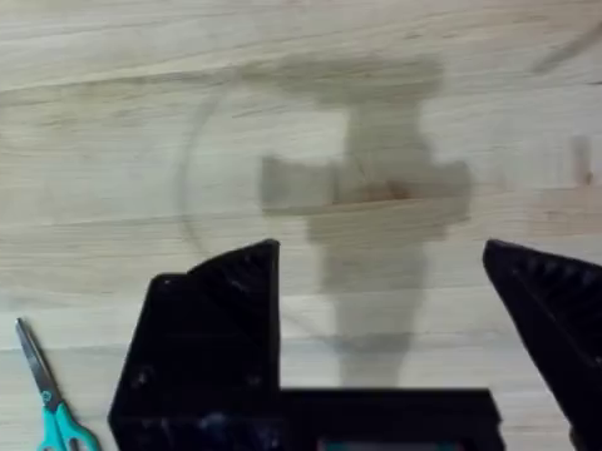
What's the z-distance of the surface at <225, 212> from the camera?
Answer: around 45.6 cm
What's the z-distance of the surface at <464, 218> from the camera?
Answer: around 44.8 cm
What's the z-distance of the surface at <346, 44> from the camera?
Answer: around 42.2 cm
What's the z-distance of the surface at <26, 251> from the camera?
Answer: around 47.3 cm
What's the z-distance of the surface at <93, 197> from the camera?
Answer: around 45.9 cm
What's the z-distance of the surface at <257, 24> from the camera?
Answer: around 42.2 cm
